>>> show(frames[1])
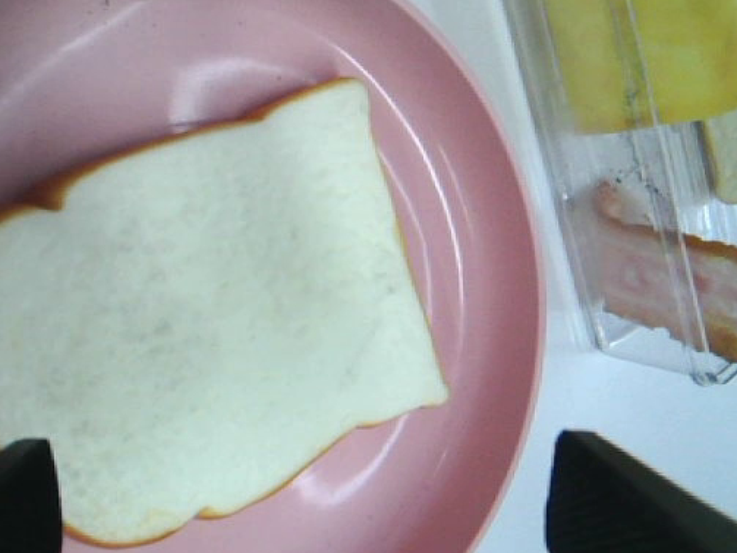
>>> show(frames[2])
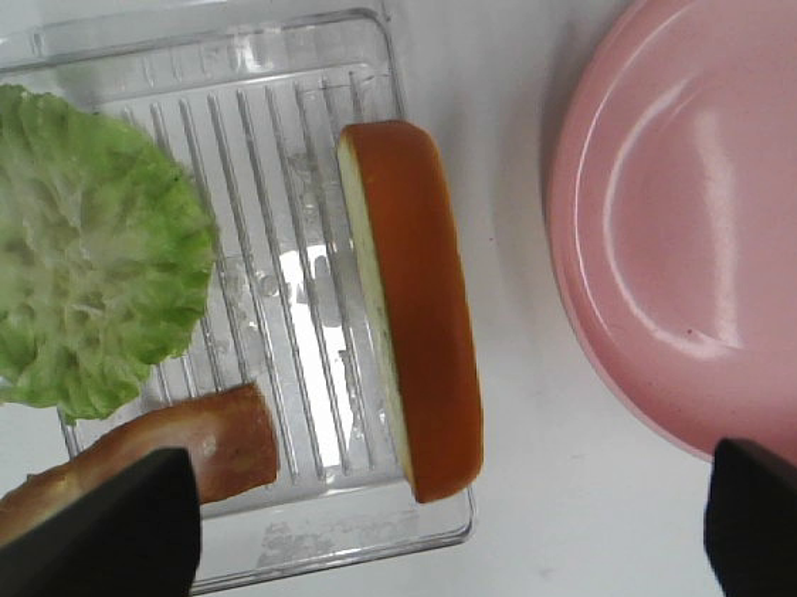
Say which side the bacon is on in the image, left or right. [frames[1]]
Right.
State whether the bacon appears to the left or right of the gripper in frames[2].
Left.
